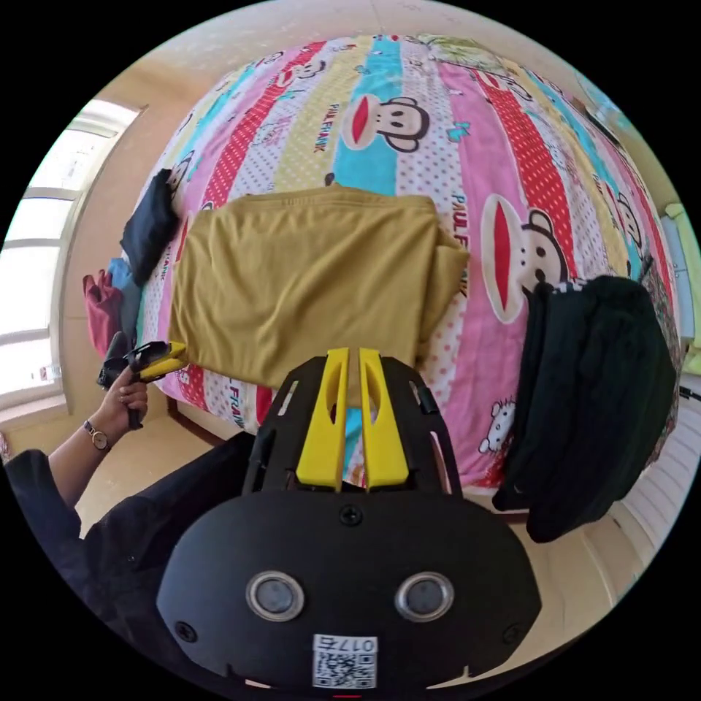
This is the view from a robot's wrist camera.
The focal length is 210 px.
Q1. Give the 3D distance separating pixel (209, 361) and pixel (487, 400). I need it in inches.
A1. 15.5 inches

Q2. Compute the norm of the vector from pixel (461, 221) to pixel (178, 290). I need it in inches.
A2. 18.0 inches

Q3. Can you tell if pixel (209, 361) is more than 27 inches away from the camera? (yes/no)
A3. no

